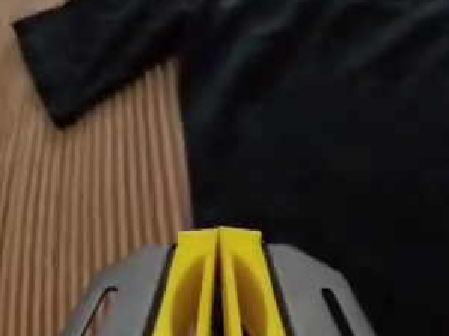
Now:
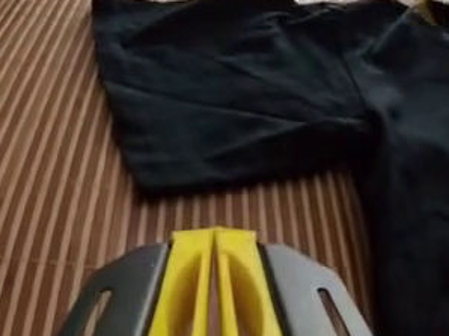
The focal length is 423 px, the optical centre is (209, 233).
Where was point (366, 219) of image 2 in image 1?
[186, 73]
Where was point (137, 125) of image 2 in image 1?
[38, 86]
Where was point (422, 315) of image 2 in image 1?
[222, 116]
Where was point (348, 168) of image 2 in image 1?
[176, 47]
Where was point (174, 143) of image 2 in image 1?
[58, 86]
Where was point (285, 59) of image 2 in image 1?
out of view
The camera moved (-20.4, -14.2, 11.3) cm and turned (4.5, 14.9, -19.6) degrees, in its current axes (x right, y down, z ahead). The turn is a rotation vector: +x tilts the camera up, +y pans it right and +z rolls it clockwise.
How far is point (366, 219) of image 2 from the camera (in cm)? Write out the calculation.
Match in image 1: (186, 73)
Lens distortion: too large to triangulate
Depth ≈ 31.6 cm
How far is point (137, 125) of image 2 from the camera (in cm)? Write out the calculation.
Match in image 1: (38, 86)
Lens distortion: too large to triangulate
Depth ≈ 31.9 cm
